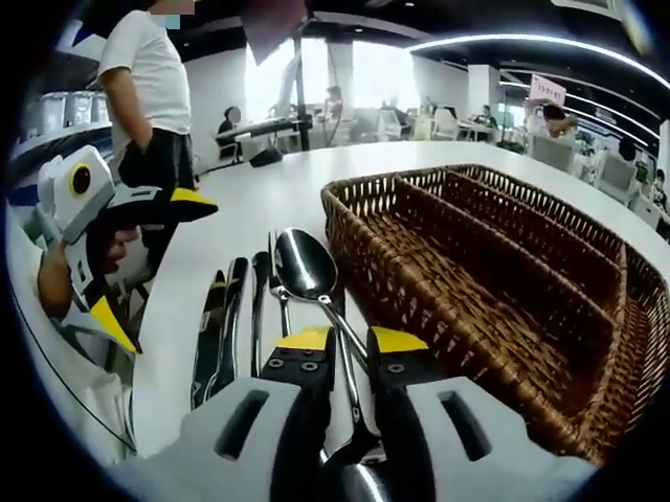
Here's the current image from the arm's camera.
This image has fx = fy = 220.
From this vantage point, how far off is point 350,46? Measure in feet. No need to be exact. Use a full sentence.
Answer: Measured from the camera, point 350,46 is 11 ft away.
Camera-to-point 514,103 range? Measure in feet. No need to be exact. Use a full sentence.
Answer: Measured from the camera, point 514,103 is 8 ft away.
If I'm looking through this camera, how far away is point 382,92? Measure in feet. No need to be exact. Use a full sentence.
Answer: From where the picture was taken, point 382,92 is about 13 ft away.
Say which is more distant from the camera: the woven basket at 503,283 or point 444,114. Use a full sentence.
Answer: In terms of distance to the camera, between the woven basket at 503,283 and point 444,114 the larger belongs to point 444,114.
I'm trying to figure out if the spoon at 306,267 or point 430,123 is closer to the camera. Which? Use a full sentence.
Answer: Of the spoon at 306,267 and point 430,123, nearest the camera position is the spoon at 306,267.
